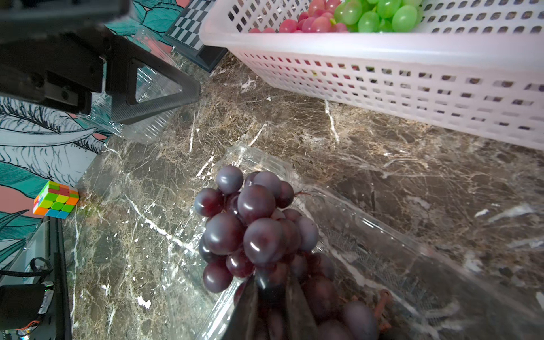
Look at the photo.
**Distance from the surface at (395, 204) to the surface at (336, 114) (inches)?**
4.3

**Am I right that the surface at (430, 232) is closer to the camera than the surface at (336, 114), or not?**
Yes

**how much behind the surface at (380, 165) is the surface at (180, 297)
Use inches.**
1.9

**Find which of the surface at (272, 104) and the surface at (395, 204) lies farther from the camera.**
surface at (272, 104)

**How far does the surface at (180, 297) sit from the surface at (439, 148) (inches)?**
11.9

